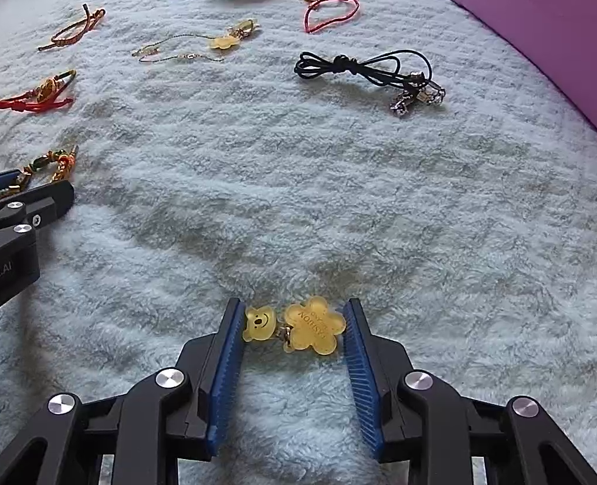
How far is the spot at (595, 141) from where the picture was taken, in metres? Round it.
0.17 metres
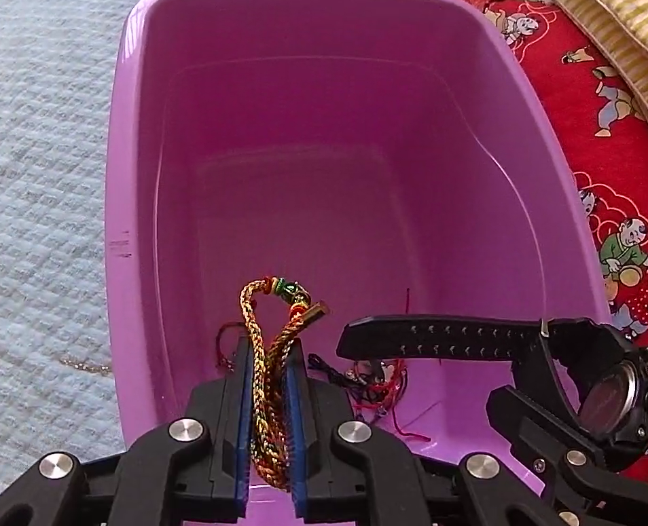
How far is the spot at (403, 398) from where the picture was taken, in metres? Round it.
0.35 metres
